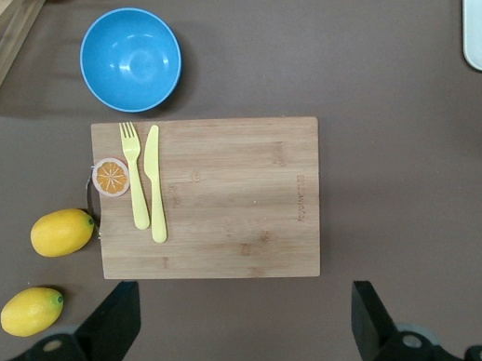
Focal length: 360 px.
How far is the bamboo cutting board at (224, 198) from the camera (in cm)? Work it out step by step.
True span ≈ 32.5 cm
Edges: (100, 201), (319, 196)
Span in the image = √((319 - 100)² + (201 - 196)²) = 219 px
Depth = focal length · true span / span in the image = 360 · 32.5 / 219 = 53.4 cm
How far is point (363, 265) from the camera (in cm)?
54.8
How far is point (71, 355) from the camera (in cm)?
9.9
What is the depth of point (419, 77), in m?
0.516
